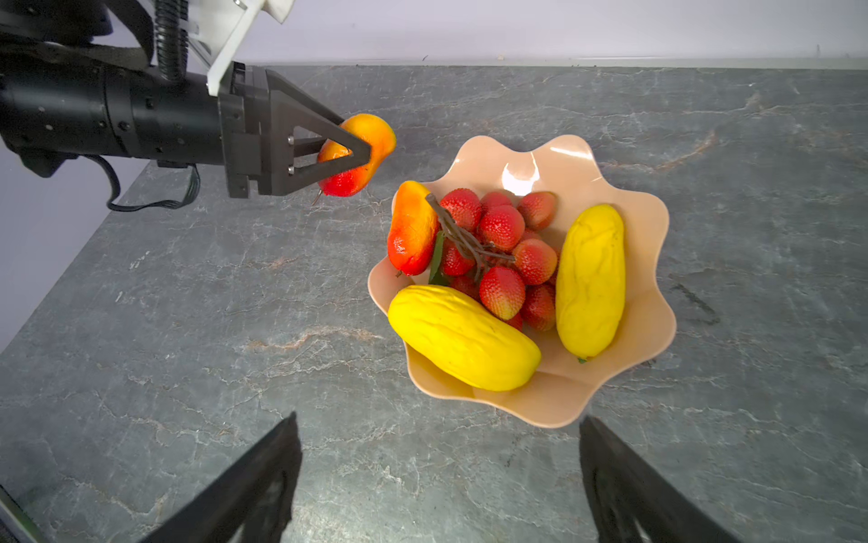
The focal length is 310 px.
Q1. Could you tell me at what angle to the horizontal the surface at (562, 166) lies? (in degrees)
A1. 54 degrees.

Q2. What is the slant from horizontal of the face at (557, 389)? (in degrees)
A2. 50 degrees.

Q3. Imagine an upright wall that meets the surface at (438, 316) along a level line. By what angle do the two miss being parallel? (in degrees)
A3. 88 degrees.

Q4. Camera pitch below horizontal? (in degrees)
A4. 62 degrees.

